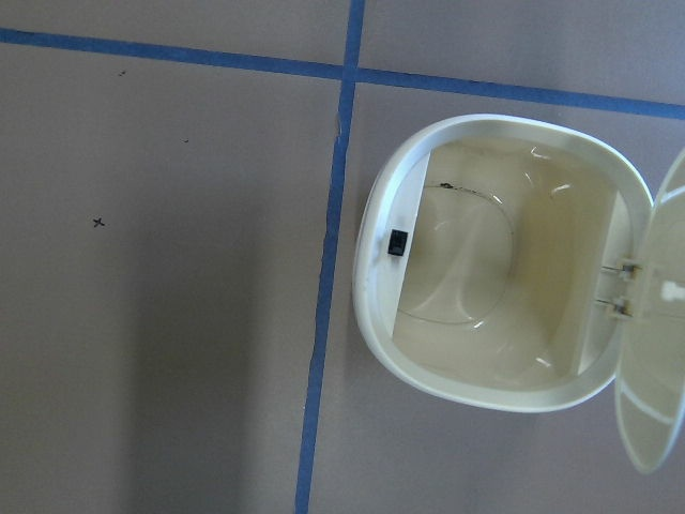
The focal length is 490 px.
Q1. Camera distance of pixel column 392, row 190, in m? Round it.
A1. 0.22 m

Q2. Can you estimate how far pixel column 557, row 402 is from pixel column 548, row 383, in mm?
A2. 16 mm

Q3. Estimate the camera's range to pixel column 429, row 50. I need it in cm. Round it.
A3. 35 cm

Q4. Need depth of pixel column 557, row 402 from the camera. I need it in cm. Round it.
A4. 23 cm

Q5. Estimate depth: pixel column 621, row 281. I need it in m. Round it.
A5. 0.23 m

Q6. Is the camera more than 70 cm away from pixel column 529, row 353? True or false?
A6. False

